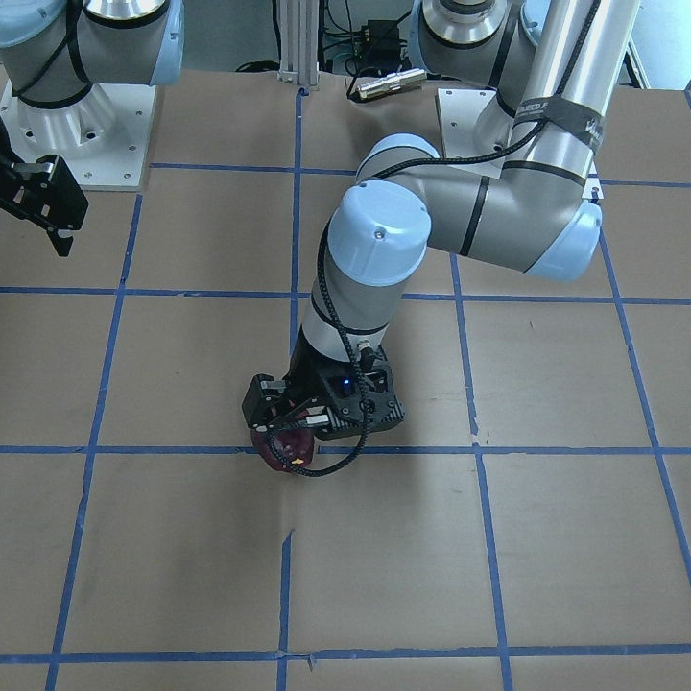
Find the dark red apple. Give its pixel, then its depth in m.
(297, 445), 0.785 m
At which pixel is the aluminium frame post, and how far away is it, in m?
(299, 20), 1.090 m
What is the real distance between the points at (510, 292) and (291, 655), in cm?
57.9
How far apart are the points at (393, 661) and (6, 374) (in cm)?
61.1
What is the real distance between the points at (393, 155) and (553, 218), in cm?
15.1
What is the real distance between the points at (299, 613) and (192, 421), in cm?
27.6
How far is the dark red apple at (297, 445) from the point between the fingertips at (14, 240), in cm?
37.0
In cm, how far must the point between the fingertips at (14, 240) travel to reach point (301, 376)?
28.2
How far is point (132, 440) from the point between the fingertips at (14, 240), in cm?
33.3
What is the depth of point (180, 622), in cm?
74.6
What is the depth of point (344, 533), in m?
0.80
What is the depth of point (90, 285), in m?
0.96
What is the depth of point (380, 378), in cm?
62.5
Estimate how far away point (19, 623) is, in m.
0.74
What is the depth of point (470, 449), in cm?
86.6
